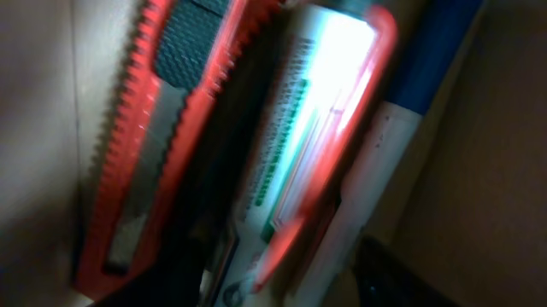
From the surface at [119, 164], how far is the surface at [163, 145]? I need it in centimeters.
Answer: approximately 1.4 centimeters
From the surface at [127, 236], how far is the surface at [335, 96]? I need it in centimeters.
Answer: approximately 7.6 centimeters
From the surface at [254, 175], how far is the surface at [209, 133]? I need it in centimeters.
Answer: approximately 2.1 centimeters
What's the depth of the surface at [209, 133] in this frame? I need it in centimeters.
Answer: approximately 8.3 centimeters
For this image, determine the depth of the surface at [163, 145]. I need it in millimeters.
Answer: approximately 80 millimeters
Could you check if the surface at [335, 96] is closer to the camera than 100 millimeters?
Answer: yes
